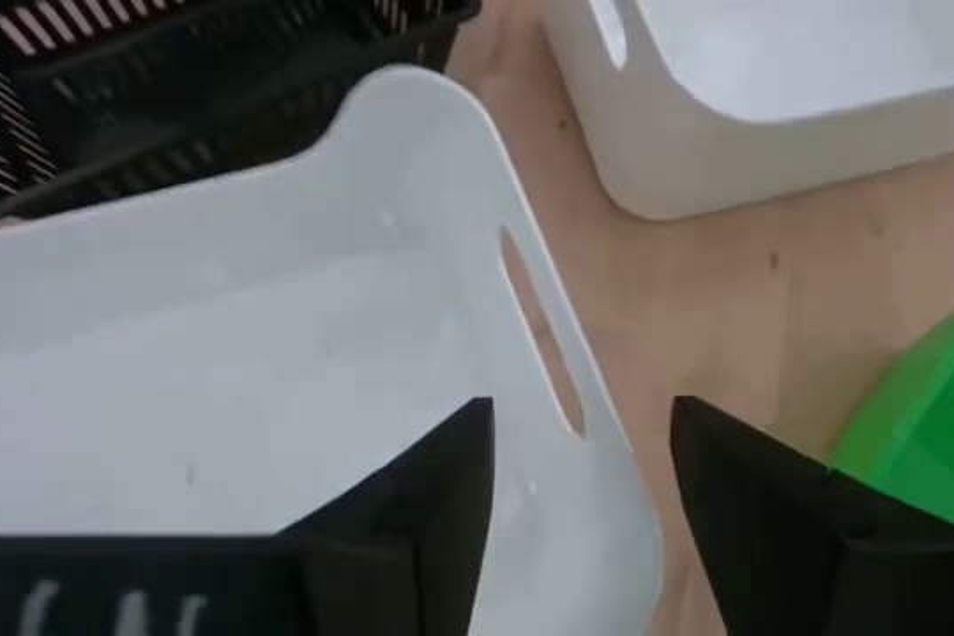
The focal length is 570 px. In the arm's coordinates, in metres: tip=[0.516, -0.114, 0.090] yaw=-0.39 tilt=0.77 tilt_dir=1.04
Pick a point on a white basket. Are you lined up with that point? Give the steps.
White basket: at (239, 325)
Going straight down, the gripper lands at: (528, 473)
Offset right in the picture ≈ -0.098 m
Offset up in the picture ≈ 0.047 m
Picture right, in the arm's axes = (cos(yaw), sin(yaw)) = (cos(-0.39), sin(-0.39)) = (0.925, -0.380)
Picture up, in the arm's axes = (-sin(yaw), cos(yaw)) = (0.380, 0.925)
Move = offset right × picture right + offset up × picture up = -0.098 × (0.925, -0.380) + 0.047 × (0.380, 0.925) = (-0.073, 0.081) m
New position = tip + move = (0.516, -0.114) + (-0.073, 0.081) = (0.443, -0.033) m
Distance to move = √((-0.073)² + 0.081²) = 0.109 m
Lined up (within 0.02 m)? 0.109 ≥ 0.02, so no
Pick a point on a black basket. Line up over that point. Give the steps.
Black basket: at (133, 96)
Going straight down, the gripper lands at: (528, 473)
Offset right in the picture ≈ -0.153 m
Offset up in the picture ≈ 0.137 m
Picture right, in the arm's axes = (cos(yaw), sin(yaw)) = (cos(-0.39), sin(-0.39)) = (0.925, -0.380)
Picture up, in the arm's axes = (-sin(yaw), cos(yaw)) = (0.380, 0.925)
Move = offset right × picture right + offset up × picture up = -0.153 × (0.925, -0.380) + 0.137 × (0.380, 0.925) = (-0.089, 0.185) m
New position = tip + move = (0.516, -0.114) + (-0.089, 0.185) = (0.427, 0.071) m
Distance to move = √((-0.089)² + 0.185²) = 0.205 m
Lined up before the move (within 0.02 m)? 0.205 ≥ 0.02, so no
